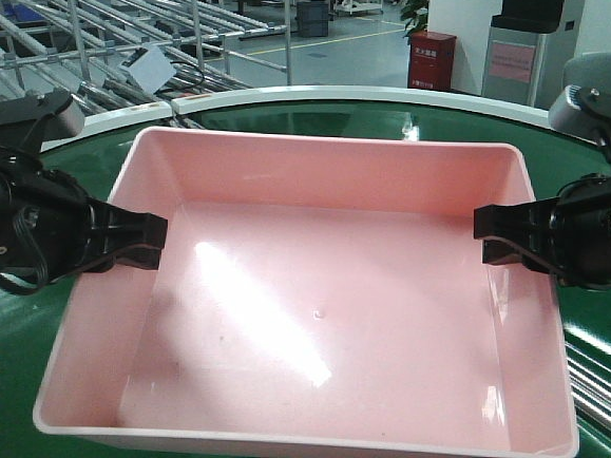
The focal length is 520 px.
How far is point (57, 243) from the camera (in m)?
0.324
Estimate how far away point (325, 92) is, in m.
1.786
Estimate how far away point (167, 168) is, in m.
0.472
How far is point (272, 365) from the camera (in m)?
0.423
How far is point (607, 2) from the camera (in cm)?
311.7
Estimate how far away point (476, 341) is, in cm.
43.7
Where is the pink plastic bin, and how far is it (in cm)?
(311, 293), 45.9 cm
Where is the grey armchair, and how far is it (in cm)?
(605, 72), 209.5 cm
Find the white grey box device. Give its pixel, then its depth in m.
(148, 63), 1.993 m
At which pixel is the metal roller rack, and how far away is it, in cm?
(82, 35), 219.7 cm
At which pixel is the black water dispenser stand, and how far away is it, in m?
(514, 49), 3.279 m
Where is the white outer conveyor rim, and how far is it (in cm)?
(515, 108), 159.6 cm
